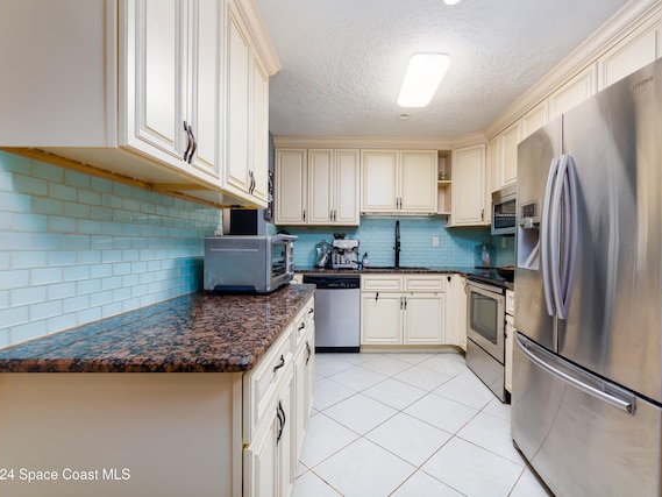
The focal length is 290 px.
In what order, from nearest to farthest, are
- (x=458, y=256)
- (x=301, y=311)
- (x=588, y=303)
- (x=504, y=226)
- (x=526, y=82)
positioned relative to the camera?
(x=588, y=303) → (x=301, y=311) → (x=526, y=82) → (x=504, y=226) → (x=458, y=256)

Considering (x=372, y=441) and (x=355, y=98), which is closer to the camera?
(x=372, y=441)

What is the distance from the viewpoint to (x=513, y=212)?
2398 millimetres

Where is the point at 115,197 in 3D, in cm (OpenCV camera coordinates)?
(-79, -19, 111)

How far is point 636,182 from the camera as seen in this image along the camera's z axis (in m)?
0.89

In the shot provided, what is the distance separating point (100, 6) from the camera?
0.71 m

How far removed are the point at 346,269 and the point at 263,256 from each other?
5.83ft

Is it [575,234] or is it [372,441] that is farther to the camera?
[372,441]

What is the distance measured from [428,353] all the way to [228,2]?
3.19m

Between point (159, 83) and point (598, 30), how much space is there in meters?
2.21

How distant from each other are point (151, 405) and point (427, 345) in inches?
111

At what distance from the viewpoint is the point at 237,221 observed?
2.29 metres

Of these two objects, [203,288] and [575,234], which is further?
[203,288]

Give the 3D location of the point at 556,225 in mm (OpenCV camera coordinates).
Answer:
(920, -94, 1131)

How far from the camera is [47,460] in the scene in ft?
2.33

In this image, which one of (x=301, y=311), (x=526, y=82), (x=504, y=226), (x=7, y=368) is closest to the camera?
(x=7, y=368)

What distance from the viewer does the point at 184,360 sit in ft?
2.17

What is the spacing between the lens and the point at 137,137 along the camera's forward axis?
0.76 m

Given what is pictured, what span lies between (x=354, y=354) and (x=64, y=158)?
9.01 feet

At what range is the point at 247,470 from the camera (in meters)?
0.70

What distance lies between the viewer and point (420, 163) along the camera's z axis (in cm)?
325

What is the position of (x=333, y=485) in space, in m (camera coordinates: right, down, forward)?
(0.02, 1.12, 1.36)

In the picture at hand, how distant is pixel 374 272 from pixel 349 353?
89 centimetres
